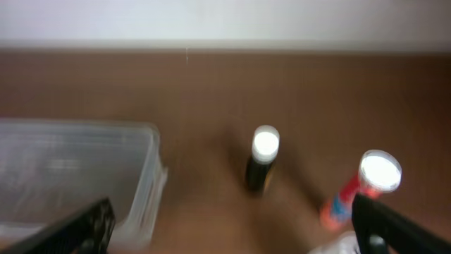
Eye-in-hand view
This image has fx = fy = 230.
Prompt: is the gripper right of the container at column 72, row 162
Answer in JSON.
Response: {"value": true}

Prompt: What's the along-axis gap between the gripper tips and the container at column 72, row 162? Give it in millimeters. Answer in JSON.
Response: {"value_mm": 237}

